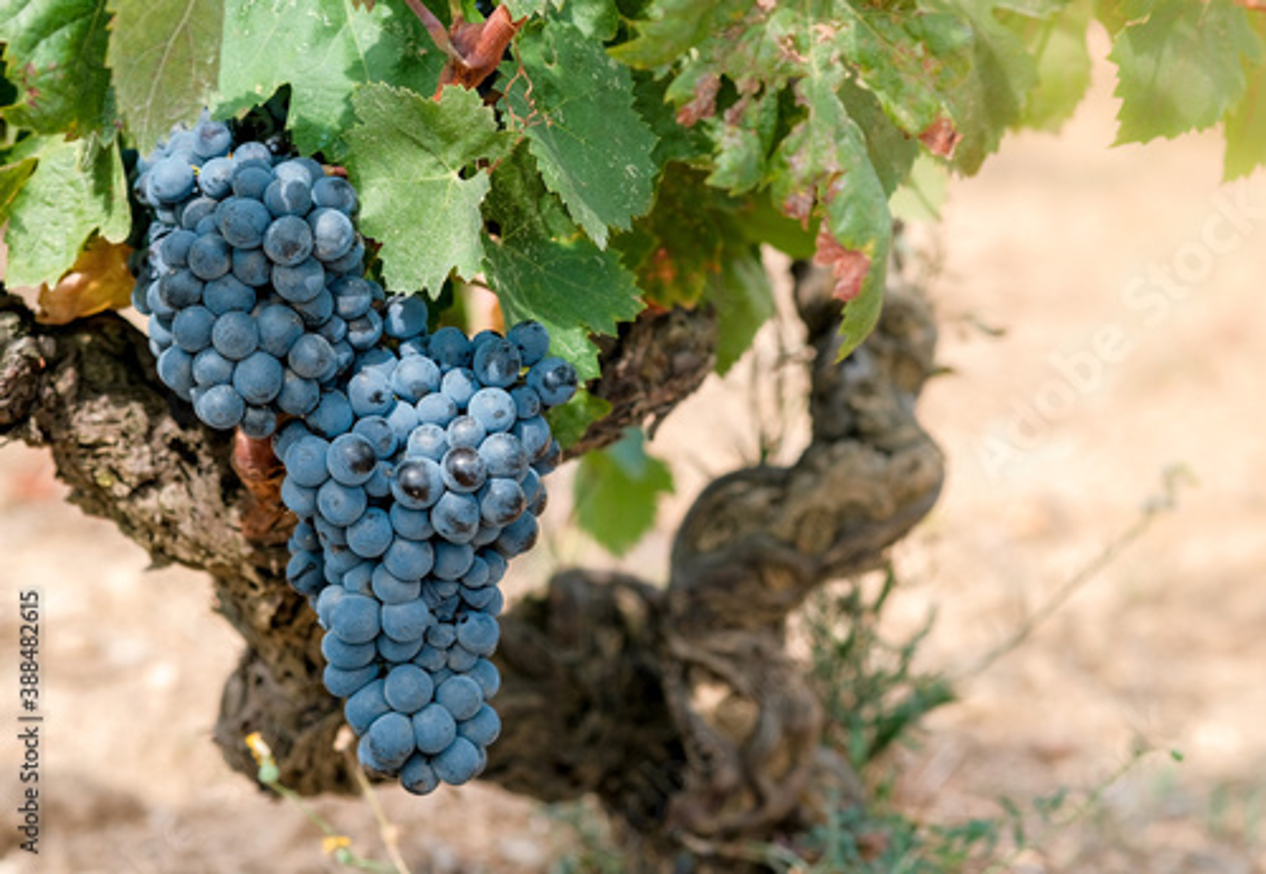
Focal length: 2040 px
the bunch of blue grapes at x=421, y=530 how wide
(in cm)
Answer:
8.1 centimeters
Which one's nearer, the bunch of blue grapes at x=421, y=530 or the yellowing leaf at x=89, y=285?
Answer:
the bunch of blue grapes
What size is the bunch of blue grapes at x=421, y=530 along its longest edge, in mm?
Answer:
156 millimeters
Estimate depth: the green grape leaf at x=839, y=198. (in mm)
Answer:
637 millimeters
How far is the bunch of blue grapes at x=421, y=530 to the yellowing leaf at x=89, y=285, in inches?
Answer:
7.9 inches
